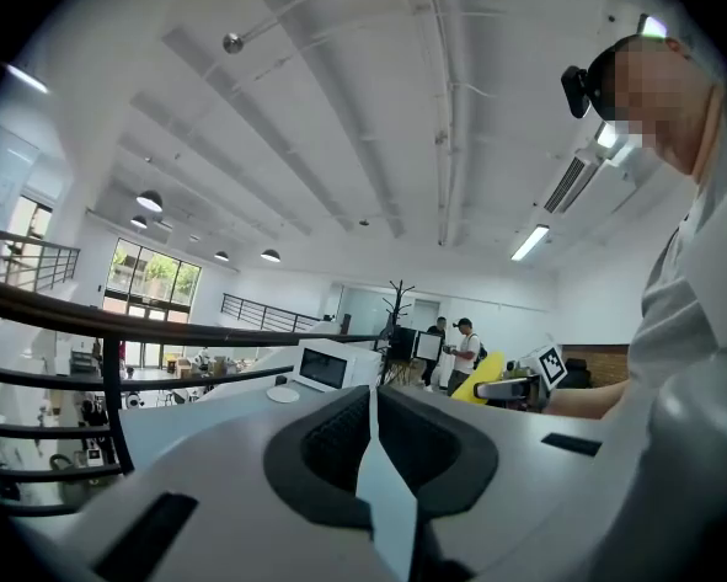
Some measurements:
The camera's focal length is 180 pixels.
By my estimate, pixel (363,373) is 0.92 m from the camera.
Pixel (418,358) has a depth from the camera of 2.81 m.
Pixel (210,223) and pixel (497,191) sit about 7.86 m from each other.
In camera coordinates, pixel (316,227) has a depth of 5.43 m.
The scene depth at pixel (411,159) is 2.41 m.
From the lens, pixel (210,223) is about 5.19 m away.
Of pixel (541,254) and pixel (497,191), the lower depth value goes to pixel (497,191).
The 3D distance between pixel (541,254) and pixel (363,373) comes to 4.50 m.
